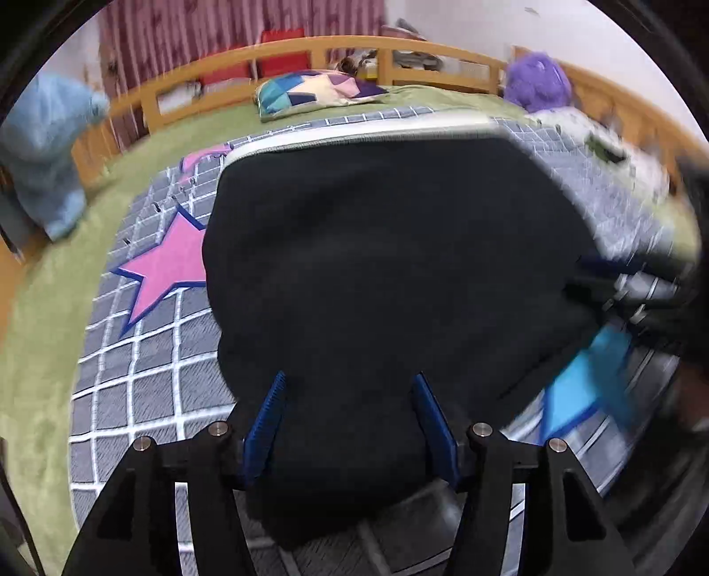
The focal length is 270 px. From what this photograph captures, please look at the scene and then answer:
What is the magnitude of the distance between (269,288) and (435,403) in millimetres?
98

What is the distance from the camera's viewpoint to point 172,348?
6.26 inches

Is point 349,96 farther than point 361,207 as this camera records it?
Yes

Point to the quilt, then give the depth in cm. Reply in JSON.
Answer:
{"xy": [146, 354], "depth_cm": 15.6}

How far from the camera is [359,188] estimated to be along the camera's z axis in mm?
163

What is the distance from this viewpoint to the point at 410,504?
103mm

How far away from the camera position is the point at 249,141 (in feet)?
1.368

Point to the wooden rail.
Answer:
(309, 48)

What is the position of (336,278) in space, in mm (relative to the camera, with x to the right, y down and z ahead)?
(-7, -15, 138)

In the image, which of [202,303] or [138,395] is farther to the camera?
[202,303]

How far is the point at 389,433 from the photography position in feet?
0.333

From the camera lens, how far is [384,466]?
94mm

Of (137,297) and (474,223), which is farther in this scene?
(137,297)

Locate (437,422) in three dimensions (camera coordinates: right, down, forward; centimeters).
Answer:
(2.8, 3.7, 7.9)

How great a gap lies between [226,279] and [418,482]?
14.5 cm

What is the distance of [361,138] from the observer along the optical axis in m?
0.172

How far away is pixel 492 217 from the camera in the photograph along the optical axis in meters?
0.164

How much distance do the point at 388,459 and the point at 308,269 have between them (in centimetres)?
9.9

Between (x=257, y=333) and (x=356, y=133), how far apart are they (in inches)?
6.16
